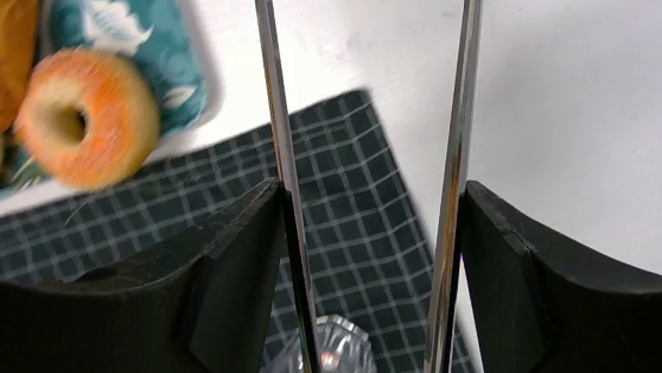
What's the actual width across the doughnut at [88, 117]?
[a] 8.9 centimeters [b] 5.9 centimeters [c] 13.2 centimeters
[a]
